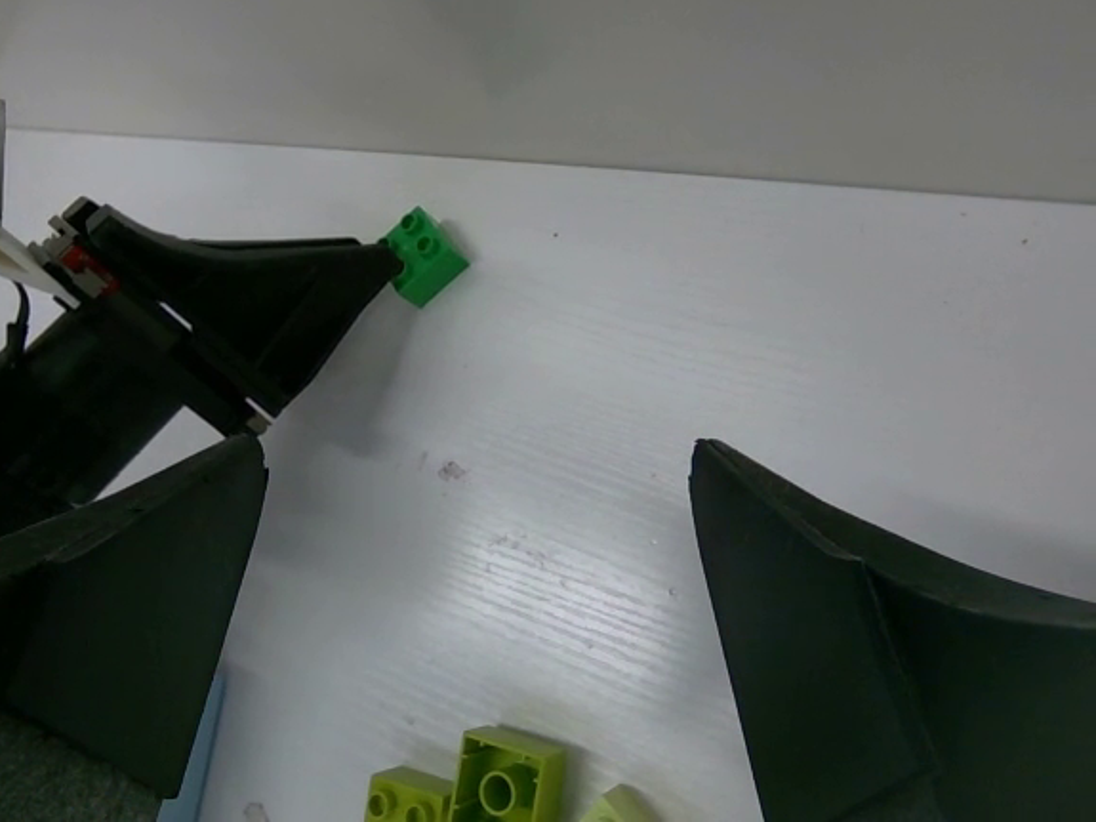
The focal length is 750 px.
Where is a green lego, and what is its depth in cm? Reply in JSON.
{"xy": [433, 260], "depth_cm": 33.3}
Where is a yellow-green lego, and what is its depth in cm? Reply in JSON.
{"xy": [403, 794], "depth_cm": 26.5}
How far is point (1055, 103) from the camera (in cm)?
20.6
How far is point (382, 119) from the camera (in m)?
0.357
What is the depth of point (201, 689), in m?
0.120
